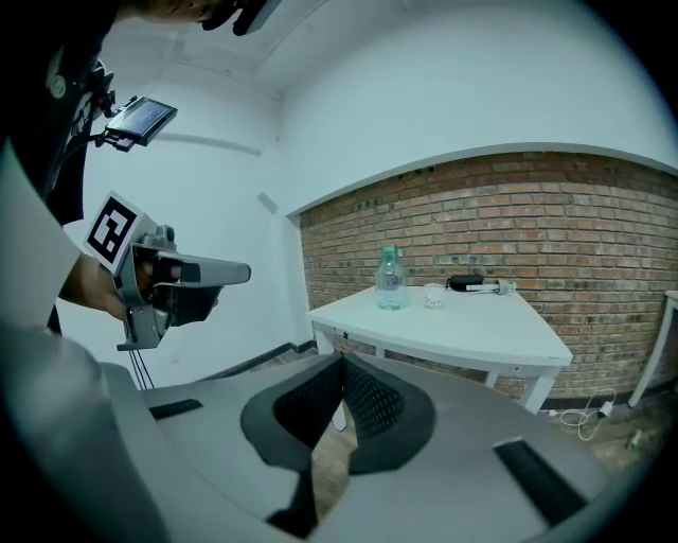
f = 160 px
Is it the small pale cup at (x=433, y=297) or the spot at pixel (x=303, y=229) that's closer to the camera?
the small pale cup at (x=433, y=297)
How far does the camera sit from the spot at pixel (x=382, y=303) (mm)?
591 mm
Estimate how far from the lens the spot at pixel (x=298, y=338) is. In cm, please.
163.7 cm
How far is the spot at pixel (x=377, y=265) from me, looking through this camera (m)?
1.073 m
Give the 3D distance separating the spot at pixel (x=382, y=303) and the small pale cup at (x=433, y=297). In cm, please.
18.5 cm
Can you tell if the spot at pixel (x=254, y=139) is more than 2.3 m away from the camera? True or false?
false
